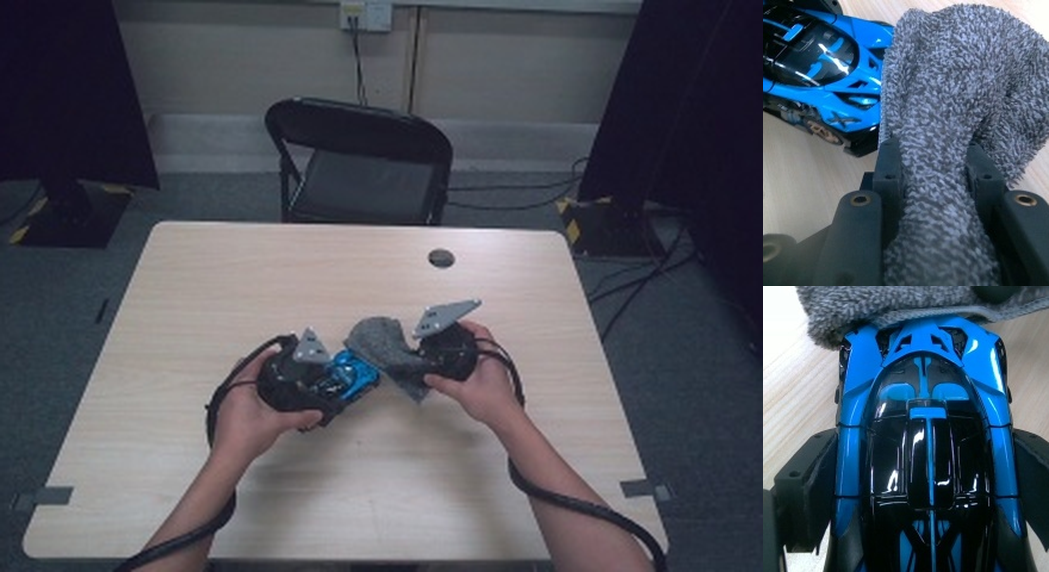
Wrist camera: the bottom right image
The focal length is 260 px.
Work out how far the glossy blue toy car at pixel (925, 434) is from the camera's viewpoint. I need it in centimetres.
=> 7.2 cm
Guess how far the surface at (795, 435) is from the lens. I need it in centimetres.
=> 16.6 cm
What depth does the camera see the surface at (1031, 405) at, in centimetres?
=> 17.3 cm
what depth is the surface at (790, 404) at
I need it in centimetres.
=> 17.6 cm
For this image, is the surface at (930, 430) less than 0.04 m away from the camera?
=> no
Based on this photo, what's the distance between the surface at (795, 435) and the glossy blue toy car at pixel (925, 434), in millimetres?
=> 122 mm
